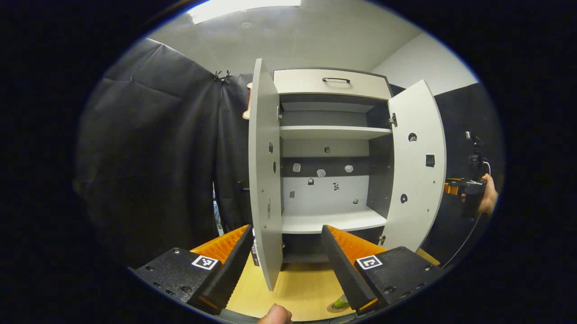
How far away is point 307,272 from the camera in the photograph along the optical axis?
0.522 m

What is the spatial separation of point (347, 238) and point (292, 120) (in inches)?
29.44

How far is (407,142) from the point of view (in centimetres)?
36.8

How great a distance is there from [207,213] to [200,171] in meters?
0.284

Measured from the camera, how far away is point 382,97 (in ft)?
1.451

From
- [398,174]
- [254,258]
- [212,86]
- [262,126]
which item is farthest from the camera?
[212,86]

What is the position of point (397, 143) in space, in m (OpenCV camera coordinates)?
(0.422, -0.092, 0.430)

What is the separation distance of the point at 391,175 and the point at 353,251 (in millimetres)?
554

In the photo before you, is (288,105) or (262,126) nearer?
(262,126)

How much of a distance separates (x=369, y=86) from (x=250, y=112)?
1.729 ft

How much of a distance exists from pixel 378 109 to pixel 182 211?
1.088 meters

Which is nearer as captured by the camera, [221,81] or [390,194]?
[390,194]

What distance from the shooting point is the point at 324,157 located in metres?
0.748

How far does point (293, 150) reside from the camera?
0.768 metres

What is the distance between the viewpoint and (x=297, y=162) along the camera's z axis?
76.2 centimetres

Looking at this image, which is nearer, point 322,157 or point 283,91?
point 283,91

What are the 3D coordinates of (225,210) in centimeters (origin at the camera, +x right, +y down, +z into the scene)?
(-41.4, 34.7, 84.7)

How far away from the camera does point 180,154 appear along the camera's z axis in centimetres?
53.3

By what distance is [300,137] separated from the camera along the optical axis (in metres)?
0.694

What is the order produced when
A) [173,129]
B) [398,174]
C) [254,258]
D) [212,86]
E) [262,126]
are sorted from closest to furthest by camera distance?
[262,126], [398,174], [173,129], [254,258], [212,86]

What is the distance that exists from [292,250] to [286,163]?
1.722 feet

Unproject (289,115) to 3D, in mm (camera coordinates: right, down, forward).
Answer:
(8, -309, 768)

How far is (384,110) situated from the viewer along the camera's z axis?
1.604 feet
